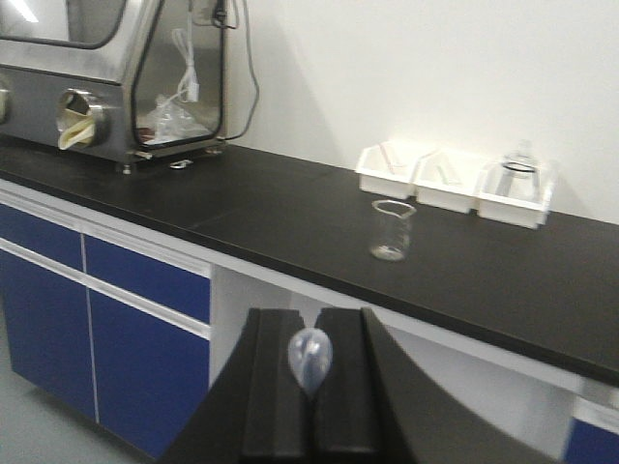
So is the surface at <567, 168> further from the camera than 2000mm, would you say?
Nope.
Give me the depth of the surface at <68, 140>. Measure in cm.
Around 122.0cm.
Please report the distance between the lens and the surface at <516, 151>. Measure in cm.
Around 118.3cm.
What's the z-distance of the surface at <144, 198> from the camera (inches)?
Around 43.6in.
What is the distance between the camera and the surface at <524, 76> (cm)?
Around 124.8cm.
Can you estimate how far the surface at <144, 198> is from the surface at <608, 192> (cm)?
Around 115.4cm.
